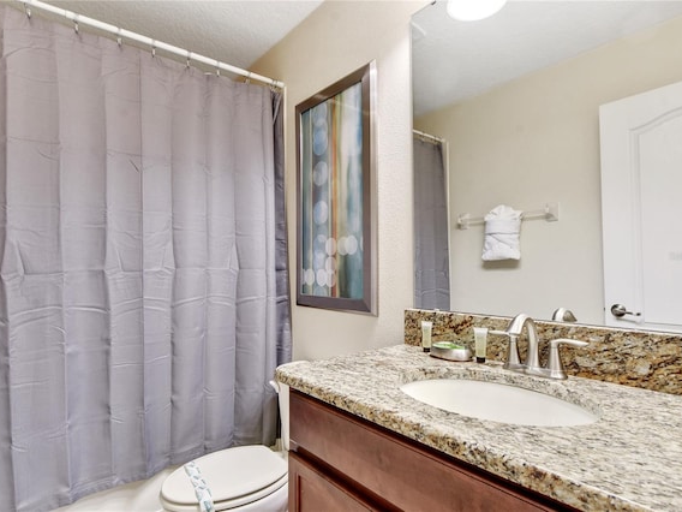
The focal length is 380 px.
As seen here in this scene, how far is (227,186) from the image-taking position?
1.72 metres

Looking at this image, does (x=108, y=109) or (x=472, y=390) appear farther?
(x=108, y=109)

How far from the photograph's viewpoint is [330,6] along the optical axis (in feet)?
5.34

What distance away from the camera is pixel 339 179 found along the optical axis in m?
1.57

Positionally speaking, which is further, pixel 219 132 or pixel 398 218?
pixel 219 132

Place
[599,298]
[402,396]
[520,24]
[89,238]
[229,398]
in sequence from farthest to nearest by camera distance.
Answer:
[229,398] → [89,238] → [520,24] → [599,298] → [402,396]

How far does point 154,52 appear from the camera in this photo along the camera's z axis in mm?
1561

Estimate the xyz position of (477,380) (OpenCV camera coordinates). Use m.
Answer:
(0.34, 0.31, 0.96)

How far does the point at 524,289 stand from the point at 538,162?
0.35 m

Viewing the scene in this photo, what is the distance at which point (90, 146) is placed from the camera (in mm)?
1392

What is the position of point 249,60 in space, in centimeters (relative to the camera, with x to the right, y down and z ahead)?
(-53, -112, 214)

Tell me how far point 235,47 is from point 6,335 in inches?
66.1

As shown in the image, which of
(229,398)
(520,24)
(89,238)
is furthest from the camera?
(229,398)

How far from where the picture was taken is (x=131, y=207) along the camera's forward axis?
4.82 feet

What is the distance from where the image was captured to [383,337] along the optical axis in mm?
1394

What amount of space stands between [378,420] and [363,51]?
136 centimetres

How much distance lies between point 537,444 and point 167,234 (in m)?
1.45

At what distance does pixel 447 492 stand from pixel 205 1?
196 centimetres

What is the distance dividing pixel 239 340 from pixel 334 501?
1.07 m

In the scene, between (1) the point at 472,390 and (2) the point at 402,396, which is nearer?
(2) the point at 402,396

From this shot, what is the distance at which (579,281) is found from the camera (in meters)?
0.98

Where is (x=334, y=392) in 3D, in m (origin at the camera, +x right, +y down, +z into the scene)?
(-0.02, 0.29, 0.79)

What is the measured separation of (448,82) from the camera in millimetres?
1275
